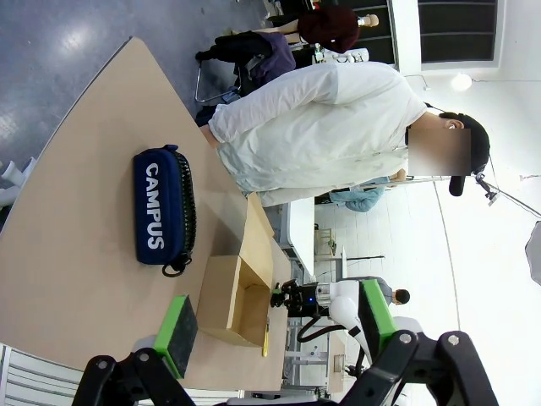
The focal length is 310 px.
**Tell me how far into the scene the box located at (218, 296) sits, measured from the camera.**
The box located at (218, 296) sits about 675 millimetres away.

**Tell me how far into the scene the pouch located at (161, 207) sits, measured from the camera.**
The pouch located at (161, 207) sits about 495 millimetres away.

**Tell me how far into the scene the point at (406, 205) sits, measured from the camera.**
The point at (406, 205) sits about 4526 millimetres away.

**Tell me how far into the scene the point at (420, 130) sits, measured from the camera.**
The point at (420, 130) sits about 847 millimetres away.

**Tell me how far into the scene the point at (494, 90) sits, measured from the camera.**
The point at (494, 90) sits about 4195 millimetres away.

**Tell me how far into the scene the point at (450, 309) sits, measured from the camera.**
The point at (450, 309) sits about 3675 millimetres away.

